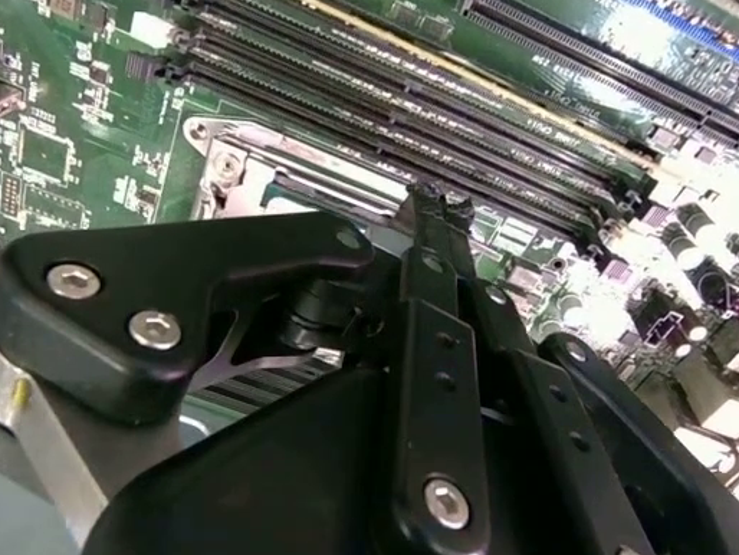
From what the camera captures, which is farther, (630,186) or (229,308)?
(630,186)

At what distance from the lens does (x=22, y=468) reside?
80mm

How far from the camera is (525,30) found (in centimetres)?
14.6

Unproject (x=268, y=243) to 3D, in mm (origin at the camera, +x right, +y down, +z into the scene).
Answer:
(-17, -6, 98)

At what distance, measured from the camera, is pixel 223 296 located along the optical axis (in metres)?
0.088

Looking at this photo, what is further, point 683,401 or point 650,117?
point 683,401

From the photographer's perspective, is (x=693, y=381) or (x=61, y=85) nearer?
(x=61, y=85)

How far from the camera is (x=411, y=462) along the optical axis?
0.213 ft

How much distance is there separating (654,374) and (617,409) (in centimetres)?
13.0

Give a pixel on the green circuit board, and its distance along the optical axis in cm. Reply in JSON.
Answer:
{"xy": [59, 79], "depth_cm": 17.3}

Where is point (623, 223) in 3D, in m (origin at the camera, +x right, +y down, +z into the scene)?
(0.077, -0.016, 0.170)

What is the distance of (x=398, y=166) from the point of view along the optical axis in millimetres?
176

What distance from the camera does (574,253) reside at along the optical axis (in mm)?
192

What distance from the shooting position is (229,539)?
0.186 feet

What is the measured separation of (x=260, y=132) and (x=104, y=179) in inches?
2.29

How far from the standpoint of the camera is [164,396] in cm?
7.0

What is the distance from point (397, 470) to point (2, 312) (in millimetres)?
51
